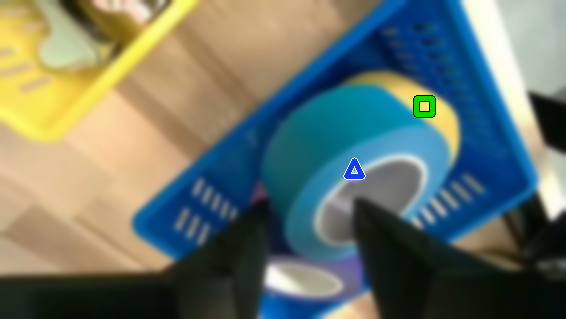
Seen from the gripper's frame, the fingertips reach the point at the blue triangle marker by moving 10 mm to the right, 21 mm up and 12 mm back.
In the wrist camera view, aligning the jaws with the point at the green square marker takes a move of 46 mm to the right and 35 mm up.
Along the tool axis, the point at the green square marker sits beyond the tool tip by 22 mm.
